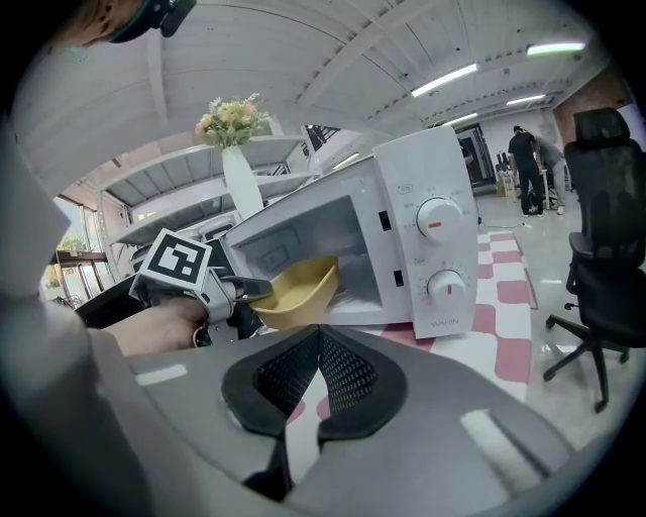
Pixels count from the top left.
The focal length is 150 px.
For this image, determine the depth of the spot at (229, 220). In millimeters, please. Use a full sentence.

The spot at (229, 220) has a depth from the camera of 1120 mm.

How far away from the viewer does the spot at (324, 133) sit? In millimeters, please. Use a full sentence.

Judging by eye, the spot at (324, 133) is 3789 mm from the camera.

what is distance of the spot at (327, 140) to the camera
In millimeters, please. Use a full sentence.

The scene depth at the spot at (327, 140) is 3859 mm.

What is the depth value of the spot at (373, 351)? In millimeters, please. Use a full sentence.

The distance between the lens and the spot at (373, 351) is 69 mm.

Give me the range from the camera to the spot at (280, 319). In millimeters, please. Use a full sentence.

The estimated depth of the spot at (280, 319) from the camera is 188 mm.

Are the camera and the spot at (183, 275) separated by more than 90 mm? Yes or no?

yes

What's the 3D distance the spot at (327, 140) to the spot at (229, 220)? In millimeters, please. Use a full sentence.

From the spot at (327, 140) to the spot at (229, 220) it is 4171 mm.

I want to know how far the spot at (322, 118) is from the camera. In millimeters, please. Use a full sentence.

The estimated depth of the spot at (322, 118) from the camera is 2244 mm.

